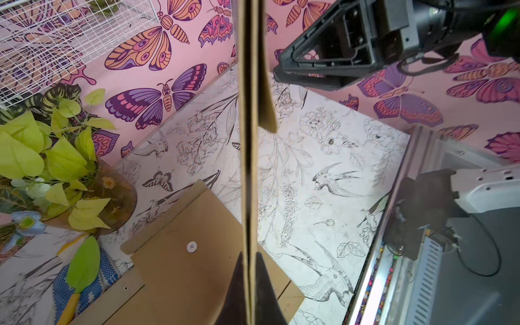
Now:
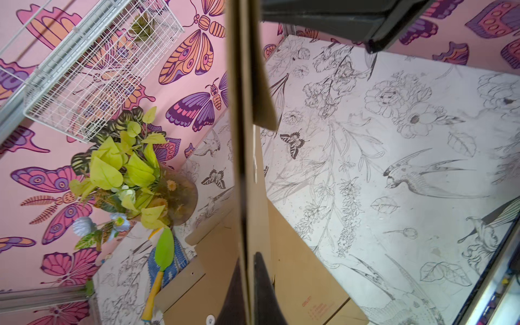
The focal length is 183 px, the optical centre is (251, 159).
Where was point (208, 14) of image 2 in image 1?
[172, 15]
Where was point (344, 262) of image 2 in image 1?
[286, 251]
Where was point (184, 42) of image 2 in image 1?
[142, 33]
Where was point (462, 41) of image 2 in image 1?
[355, 95]
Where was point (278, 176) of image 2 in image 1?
[230, 179]
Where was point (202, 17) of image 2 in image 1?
[165, 16]
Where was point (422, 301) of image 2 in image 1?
[338, 273]
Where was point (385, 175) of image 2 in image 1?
[314, 180]
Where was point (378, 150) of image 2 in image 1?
[309, 162]
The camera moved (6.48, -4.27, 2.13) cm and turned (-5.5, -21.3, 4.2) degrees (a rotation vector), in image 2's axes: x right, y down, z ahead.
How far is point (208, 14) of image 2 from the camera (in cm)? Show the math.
Match in image 1: (172, 15)
Lens distortion: small, but non-square pixels can throw off triangulation
Depth ≈ 53.1 cm
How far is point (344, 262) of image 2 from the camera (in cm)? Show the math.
Match in image 1: (286, 251)
Lens distortion: small, but non-square pixels can throw off triangulation
Depth ≈ 37.6 cm
